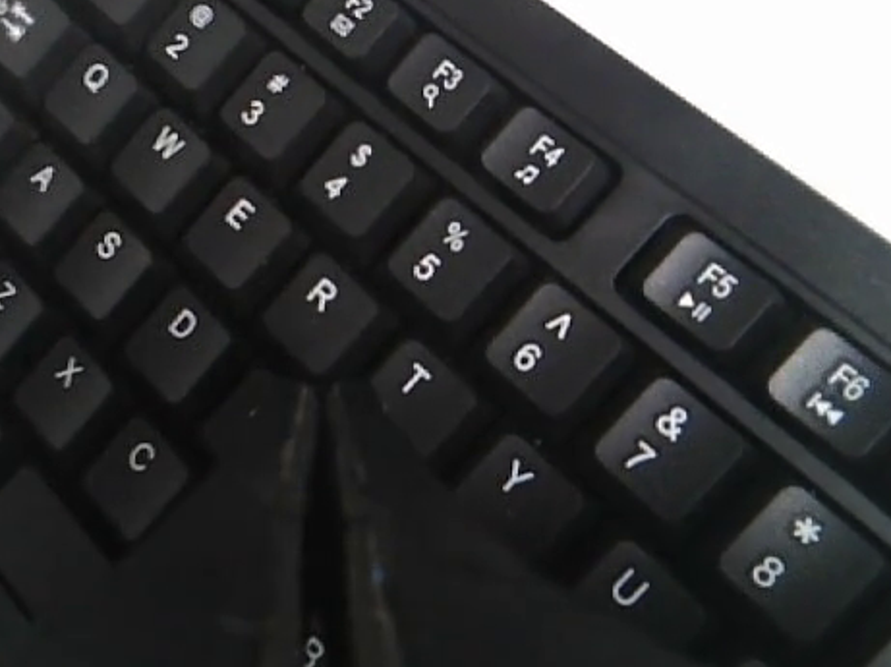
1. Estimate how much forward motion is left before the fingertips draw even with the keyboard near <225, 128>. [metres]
0.051 metres
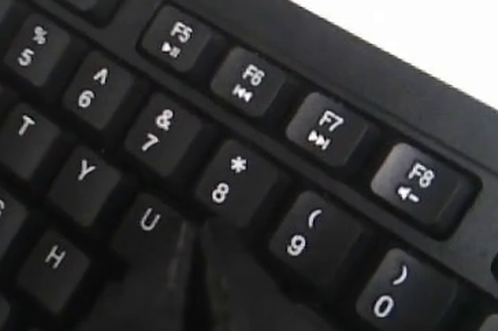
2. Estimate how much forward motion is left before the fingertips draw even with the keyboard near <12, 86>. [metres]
0.053 metres
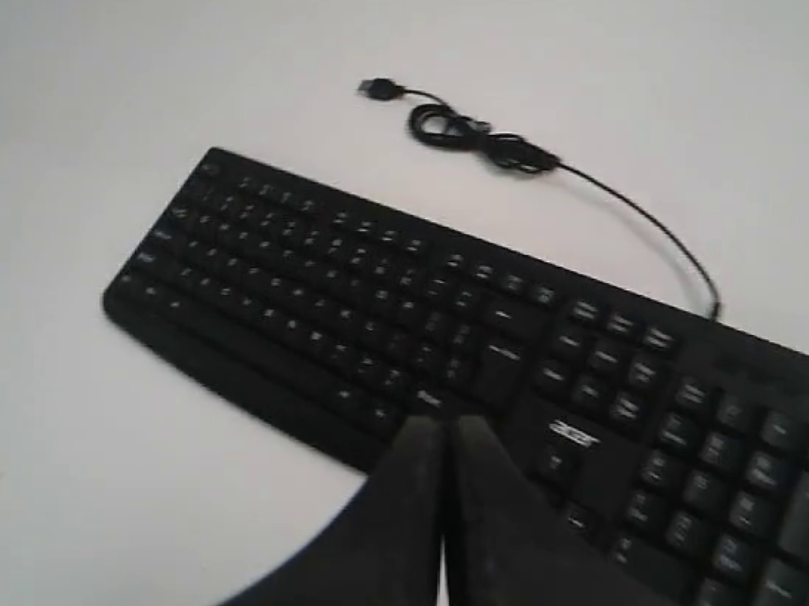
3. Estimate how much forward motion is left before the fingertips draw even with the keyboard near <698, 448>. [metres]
0.178 metres
